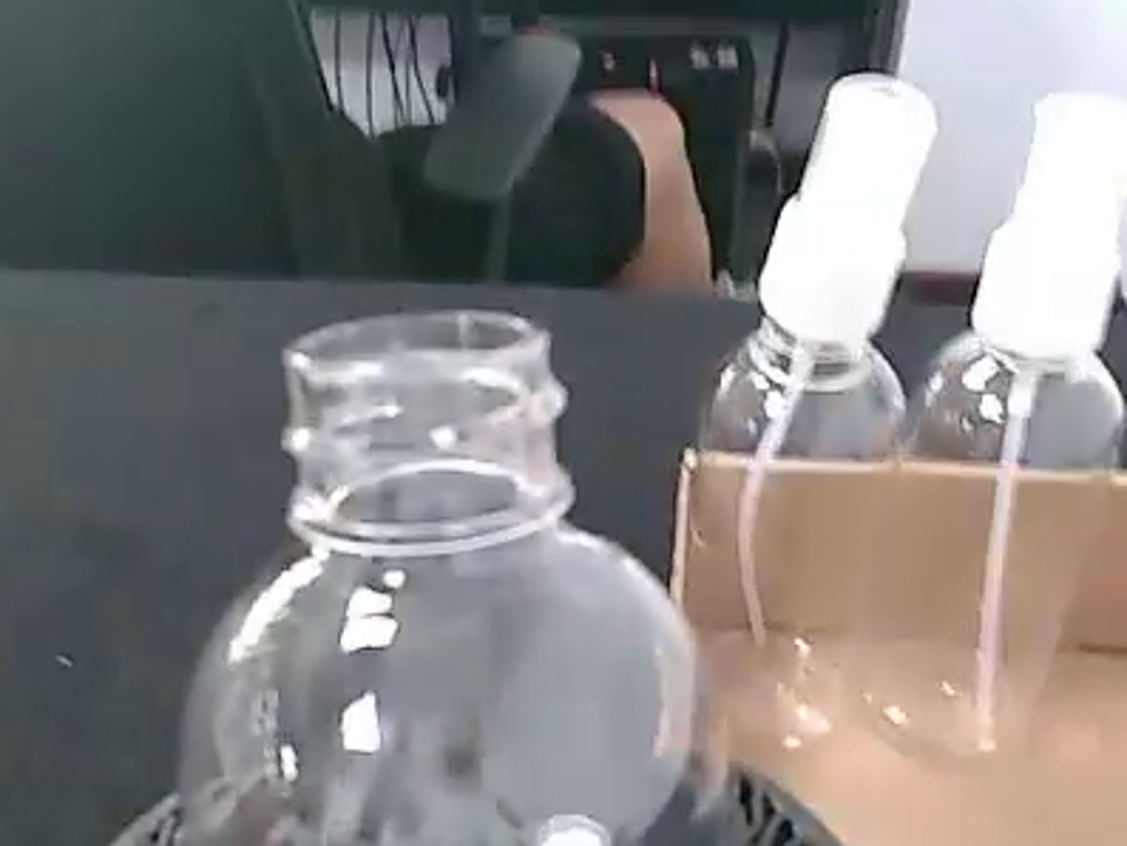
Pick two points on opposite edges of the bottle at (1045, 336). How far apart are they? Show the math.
True size ~ 13.9 cm
Opposite edges: (915, 741), (1121, 104)
Apparent size = sqrt((1121 - 915)**2 + (741 - 104)**2) = 669 px
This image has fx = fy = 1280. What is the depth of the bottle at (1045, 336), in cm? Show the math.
Depth = focal length * true size / apparent size = 1280 * 13.9 / 669 = 26.6 cm
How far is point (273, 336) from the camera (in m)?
0.412
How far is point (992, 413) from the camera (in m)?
0.258
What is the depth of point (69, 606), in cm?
33.0
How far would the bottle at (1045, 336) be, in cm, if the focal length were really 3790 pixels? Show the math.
Depth = focal length * true size / apparent size = 3790 * 13.9 / 669 = 78.7 cm
